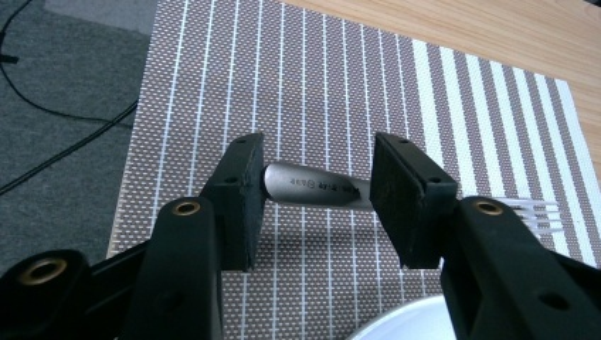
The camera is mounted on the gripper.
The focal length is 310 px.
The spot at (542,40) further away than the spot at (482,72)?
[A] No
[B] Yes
B
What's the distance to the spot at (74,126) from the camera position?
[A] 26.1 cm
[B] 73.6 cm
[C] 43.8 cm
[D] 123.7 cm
B
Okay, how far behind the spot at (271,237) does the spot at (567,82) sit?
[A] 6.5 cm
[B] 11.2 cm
B
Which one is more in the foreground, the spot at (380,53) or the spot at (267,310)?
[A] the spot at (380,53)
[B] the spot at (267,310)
B
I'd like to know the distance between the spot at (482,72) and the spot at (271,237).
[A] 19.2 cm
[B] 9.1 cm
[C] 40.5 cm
A
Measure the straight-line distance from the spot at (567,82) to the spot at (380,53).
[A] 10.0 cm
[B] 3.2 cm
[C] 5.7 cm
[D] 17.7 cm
D
